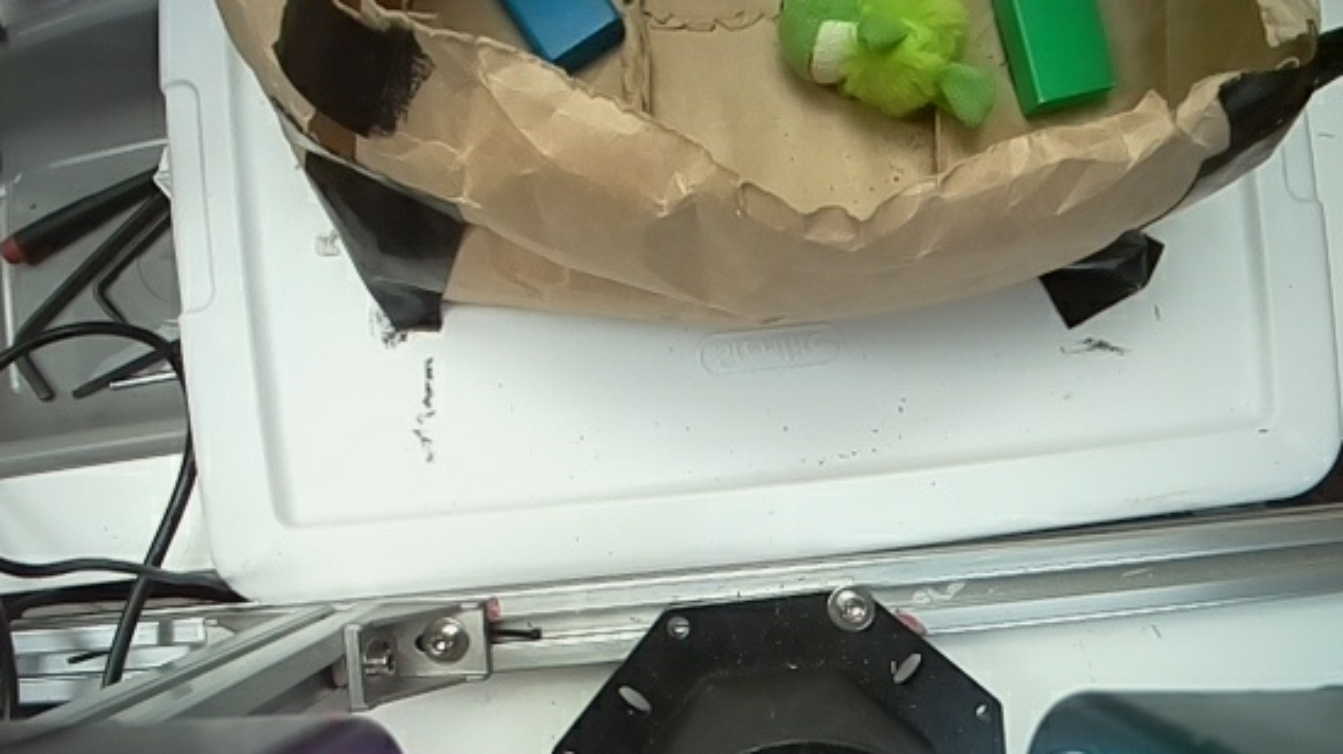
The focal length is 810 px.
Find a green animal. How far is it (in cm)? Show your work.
Position in the image: (880, 37)
Opposite edges: (779, 28), (963, 51)
Span in pixels = sqrt((963 - 779)^2 + (51 - 28)^2) = 185 px
Physical span: about 6.3 cm
Distance from the camera = focal length * physical span / span in pixels = 810 * 6.3 / 185 = 27.6 cm
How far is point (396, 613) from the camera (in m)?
0.297
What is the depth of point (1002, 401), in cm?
30.0
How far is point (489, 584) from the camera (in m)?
0.307
